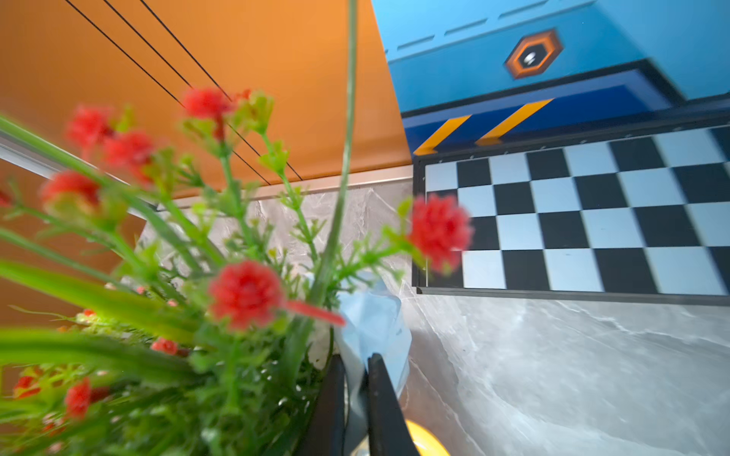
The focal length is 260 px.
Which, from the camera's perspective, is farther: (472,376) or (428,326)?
(428,326)

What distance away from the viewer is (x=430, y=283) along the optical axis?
0.868 ft

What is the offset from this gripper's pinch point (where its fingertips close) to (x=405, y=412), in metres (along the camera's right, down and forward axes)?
(0.049, 0.128, 0.164)

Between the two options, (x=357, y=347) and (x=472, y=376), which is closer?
(x=357, y=347)

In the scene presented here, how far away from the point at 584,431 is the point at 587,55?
312mm

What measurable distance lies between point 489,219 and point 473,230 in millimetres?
21

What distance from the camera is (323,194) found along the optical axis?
41.0 cm

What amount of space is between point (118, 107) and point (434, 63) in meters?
0.419

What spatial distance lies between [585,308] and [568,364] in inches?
2.03

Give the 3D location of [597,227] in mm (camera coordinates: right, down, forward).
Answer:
(219, 4, 232)

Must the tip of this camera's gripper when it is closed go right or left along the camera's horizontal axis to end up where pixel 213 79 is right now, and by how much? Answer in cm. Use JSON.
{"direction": "left", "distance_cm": 16.9}

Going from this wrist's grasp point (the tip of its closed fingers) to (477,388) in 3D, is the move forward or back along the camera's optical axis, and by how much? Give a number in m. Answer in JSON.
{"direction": "forward", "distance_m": 0.151}

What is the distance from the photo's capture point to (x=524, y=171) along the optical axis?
275 mm

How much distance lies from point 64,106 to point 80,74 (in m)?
0.094

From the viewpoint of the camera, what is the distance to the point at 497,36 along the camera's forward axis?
0.235m

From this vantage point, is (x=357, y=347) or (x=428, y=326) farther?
(x=428, y=326)

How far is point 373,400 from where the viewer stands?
72 millimetres

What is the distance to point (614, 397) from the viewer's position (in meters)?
0.213

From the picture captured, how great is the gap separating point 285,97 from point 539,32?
0.874 ft

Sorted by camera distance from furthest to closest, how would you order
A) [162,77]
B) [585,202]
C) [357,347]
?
[162,77] > [585,202] > [357,347]

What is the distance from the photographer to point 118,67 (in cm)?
29.9

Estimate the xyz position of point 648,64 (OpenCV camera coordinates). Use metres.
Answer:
(0.279, -0.141, 0.244)

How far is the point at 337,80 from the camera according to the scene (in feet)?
0.943

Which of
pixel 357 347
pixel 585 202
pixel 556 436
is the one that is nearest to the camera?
pixel 357 347

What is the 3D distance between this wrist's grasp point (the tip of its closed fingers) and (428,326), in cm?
21.1

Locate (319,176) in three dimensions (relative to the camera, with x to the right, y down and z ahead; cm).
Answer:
(-6.7, -7.7, 45.4)

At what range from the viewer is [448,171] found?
0.308 m
